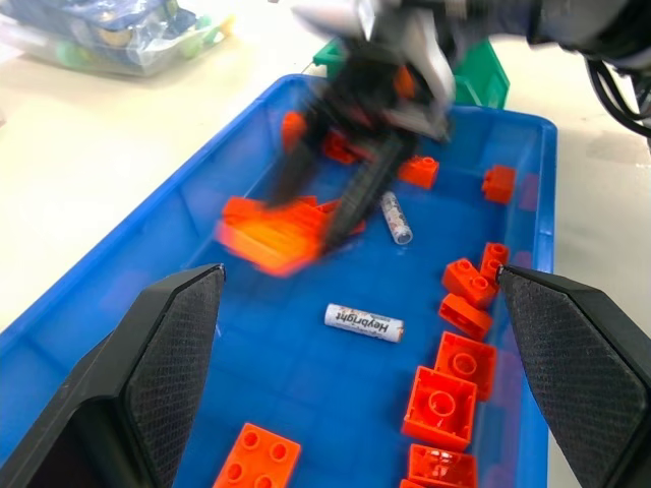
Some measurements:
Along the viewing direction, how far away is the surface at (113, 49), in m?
~0.458m
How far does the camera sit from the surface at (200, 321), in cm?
~8.5cm
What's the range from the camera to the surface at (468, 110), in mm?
~309mm
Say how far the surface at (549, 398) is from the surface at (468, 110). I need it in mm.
~275mm
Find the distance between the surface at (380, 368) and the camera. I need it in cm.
~21.9cm
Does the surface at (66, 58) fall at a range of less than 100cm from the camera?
yes
